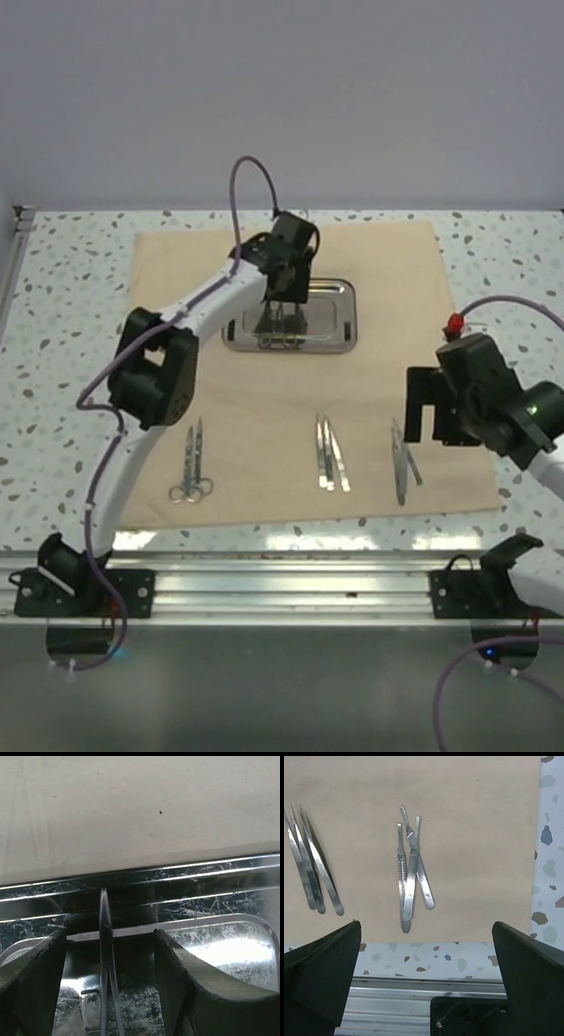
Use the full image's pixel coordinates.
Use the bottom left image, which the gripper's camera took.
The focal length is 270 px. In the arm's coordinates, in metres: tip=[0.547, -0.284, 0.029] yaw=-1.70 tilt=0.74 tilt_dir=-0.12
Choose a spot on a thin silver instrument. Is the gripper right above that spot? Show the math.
Thin silver instrument: pixel (104, 928)
Where the gripper would land: (110, 931)
Gap right in the image ≈ -0.003 m
Gap up in the image ≈ 0.002 m
Image right, in the arm's axes = (cos(yaw), sin(yaw)) = (cos(-1.70), sin(-1.70)) = (-0.129, -0.992)
Image up, in the arm's axes = (-sin(yaw), cos(yaw)) = (0.992, -0.129)
Move = gap right × image right + gap up × image up = -0.003 × (-0.129, -0.992) + 0.002 × (0.992, -0.129) = (0.002, 0.003) m
Goal = tip + move = (0.547, -0.284) + (0.002, 0.003) = (0.549, -0.281) m
Distance to move = √(0.002² + 0.003²) = 0.004 m
Lined up (within 0.02 m)? 0.004 < 0.02, so yes
